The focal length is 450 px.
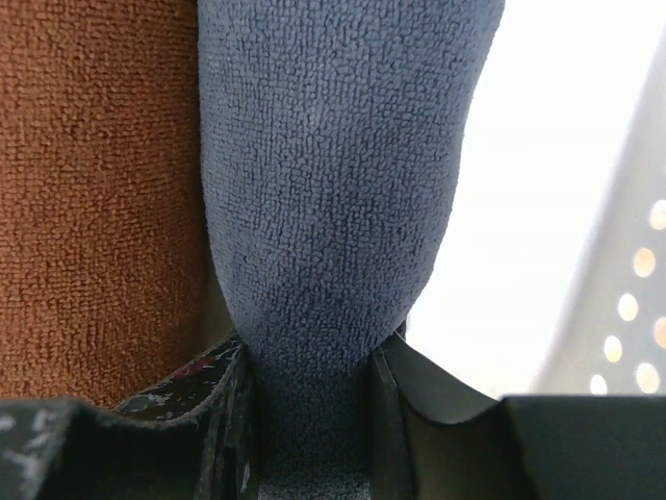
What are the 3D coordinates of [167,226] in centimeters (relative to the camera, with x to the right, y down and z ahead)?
(-4.0, -0.6, 10.9)

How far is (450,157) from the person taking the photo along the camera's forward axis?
0.288 feet

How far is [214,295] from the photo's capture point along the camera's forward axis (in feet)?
0.412

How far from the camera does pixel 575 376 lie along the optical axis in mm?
154

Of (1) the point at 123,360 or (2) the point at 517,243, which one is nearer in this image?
(1) the point at 123,360

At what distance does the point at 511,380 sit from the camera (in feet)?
0.550

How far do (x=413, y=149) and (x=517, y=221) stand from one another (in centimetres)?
8.0

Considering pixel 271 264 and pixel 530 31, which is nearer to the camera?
pixel 271 264

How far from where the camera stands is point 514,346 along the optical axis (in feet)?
0.534

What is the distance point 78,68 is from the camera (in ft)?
0.293

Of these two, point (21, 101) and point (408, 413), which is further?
point (21, 101)

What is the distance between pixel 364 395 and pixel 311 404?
0.012 meters

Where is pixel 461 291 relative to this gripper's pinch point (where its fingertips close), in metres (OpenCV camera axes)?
(0.049, -0.007, 0.007)

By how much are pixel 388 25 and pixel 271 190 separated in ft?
0.113

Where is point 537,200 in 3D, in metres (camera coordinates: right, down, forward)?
(0.066, -0.016, 0.145)

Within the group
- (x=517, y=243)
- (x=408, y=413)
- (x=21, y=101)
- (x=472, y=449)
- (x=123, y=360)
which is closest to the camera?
(x=472, y=449)

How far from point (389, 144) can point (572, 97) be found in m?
0.086

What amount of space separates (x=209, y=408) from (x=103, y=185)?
5.7 cm

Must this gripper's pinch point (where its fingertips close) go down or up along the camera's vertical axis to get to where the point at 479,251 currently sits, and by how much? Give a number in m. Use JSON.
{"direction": "up", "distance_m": 0.021}

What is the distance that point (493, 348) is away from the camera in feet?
0.536

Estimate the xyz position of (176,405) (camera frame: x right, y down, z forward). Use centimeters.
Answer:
(-2.5, 2.5, 7.1)

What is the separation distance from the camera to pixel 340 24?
0.073 meters

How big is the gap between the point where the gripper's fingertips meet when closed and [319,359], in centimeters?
5.3

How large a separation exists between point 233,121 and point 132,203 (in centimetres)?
3.6

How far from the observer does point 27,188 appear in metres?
0.094

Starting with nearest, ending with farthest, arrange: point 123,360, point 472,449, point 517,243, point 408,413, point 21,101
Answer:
point 472,449
point 408,413
point 21,101
point 123,360
point 517,243

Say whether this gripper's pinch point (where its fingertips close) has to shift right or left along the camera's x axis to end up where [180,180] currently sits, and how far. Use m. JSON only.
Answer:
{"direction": "left", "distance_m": 0.032}
